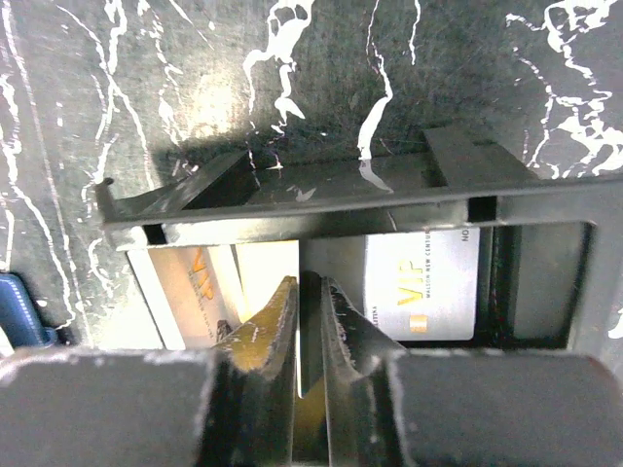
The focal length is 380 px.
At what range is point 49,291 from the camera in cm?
23.7

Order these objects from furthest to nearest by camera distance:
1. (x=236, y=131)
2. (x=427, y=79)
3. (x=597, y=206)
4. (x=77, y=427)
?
(x=236, y=131) > (x=427, y=79) > (x=597, y=206) > (x=77, y=427)

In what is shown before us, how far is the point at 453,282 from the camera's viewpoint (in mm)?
180

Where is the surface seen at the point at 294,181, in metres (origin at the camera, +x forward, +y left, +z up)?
(0.161, 0.009, 0.024)

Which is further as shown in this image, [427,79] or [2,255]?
[2,255]

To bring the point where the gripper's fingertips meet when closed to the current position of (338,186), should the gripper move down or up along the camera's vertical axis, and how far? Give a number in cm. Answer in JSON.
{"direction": "up", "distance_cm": 3.9}

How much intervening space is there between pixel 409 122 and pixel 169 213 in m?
0.105

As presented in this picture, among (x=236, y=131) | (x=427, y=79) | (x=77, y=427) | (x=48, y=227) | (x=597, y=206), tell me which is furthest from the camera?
(x=48, y=227)

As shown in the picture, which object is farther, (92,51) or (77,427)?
(92,51)

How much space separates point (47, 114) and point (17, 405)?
0.197m

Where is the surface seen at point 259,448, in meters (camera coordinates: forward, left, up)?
(0.062, 0.009, -0.034)

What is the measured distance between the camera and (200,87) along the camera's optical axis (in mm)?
166

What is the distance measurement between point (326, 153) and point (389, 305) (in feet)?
0.268

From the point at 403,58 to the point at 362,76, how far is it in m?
0.017

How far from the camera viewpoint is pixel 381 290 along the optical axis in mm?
189

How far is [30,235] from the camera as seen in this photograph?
0.218 metres

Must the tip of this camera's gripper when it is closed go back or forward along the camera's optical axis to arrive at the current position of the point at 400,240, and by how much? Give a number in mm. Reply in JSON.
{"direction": "forward", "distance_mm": 27}

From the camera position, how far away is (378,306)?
0.632 ft

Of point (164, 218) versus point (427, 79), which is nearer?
point (164, 218)

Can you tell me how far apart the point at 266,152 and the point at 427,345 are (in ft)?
0.418

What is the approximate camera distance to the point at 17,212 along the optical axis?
21.2 cm

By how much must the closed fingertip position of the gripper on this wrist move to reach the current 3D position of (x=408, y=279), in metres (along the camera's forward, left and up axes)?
(0.035, -0.047, -0.001)

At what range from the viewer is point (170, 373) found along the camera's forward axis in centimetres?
3.3

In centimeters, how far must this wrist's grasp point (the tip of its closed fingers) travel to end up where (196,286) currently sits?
6.2

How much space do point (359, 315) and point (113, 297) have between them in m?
0.187

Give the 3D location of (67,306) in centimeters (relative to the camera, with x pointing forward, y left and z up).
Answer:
(24.1, 15.8, -4.4)

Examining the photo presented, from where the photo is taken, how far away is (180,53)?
6.32 inches
